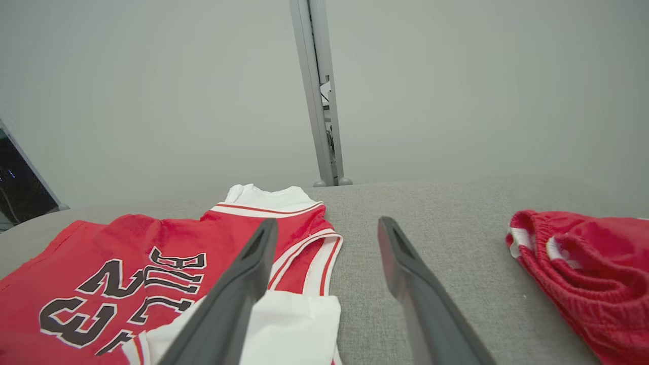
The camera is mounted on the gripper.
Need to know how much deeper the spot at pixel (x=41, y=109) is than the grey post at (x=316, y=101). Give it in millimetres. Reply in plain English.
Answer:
by 96 millimetres
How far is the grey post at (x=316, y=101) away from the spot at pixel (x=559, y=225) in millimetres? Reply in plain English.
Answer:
Close to 529 millimetres.
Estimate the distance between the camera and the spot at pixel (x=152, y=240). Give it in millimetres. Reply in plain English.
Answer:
About 293 millimetres from the camera.
